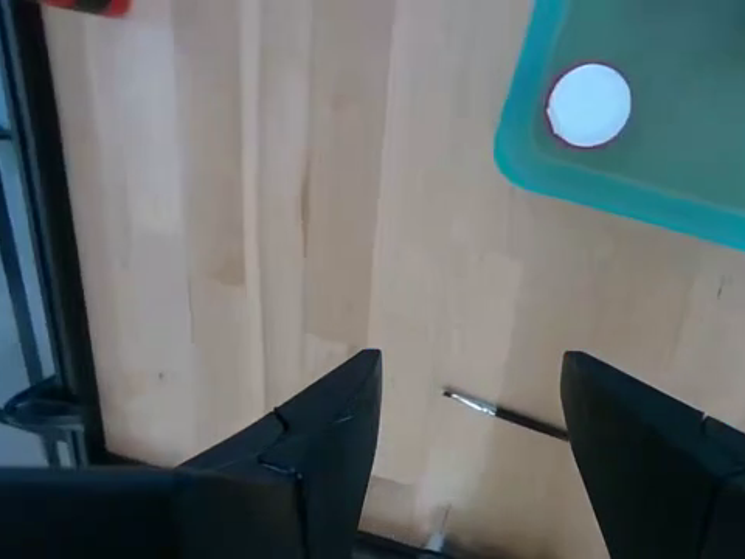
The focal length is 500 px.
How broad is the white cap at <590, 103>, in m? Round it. 0.03
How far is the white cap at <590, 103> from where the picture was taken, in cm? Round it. 17
